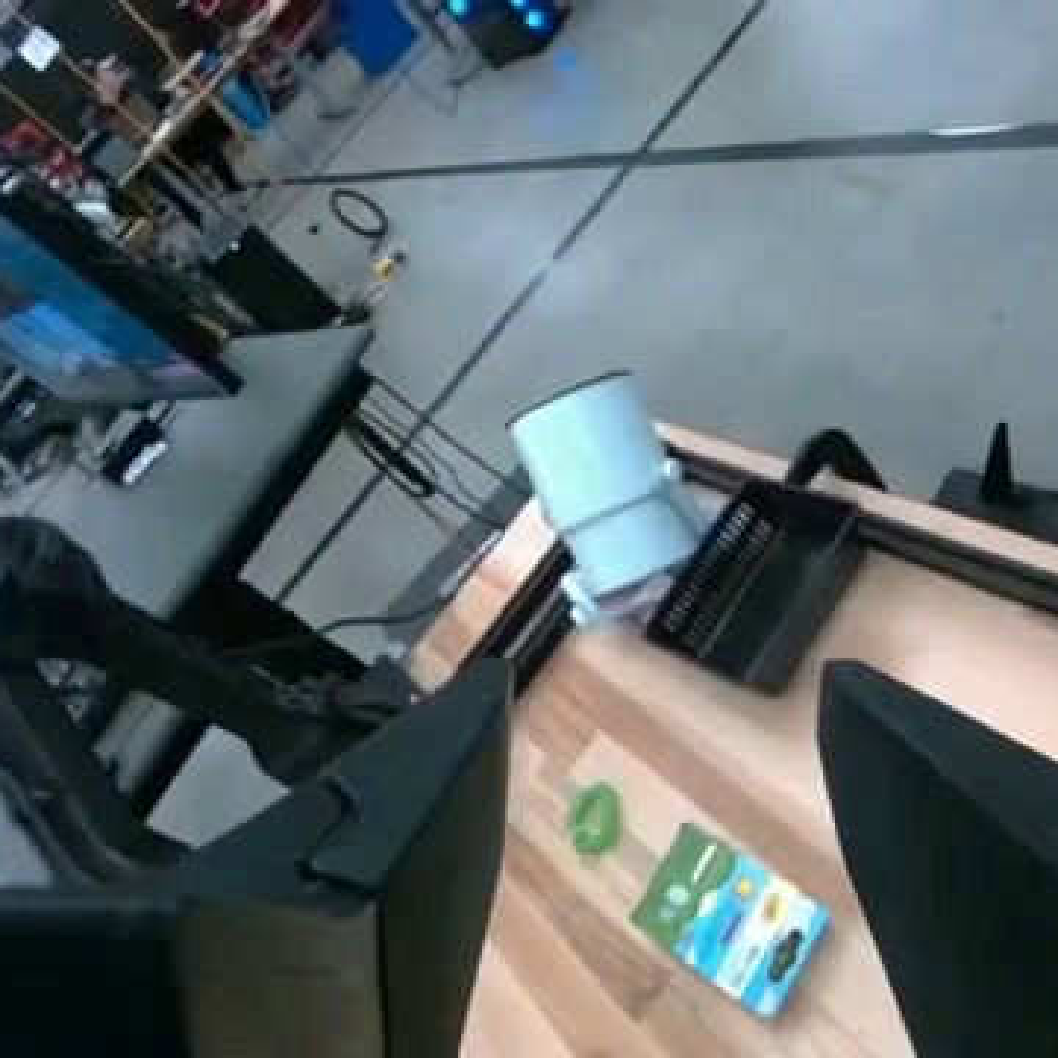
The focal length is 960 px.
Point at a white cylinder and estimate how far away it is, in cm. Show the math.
Location: (586, 439)
Edge pixels: (563, 395), (650, 575)
Span in pixels = sqrt((650 - 563)^2 + (575 - 395)^2) = 200 px
Actual span ≈ 14.9 cm
Depth = focal length * actual span / span in pixels = 960 * 14.9 / 200 = 71.5 cm
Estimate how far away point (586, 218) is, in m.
3.350
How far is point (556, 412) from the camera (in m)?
0.710
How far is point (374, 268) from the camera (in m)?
4.296
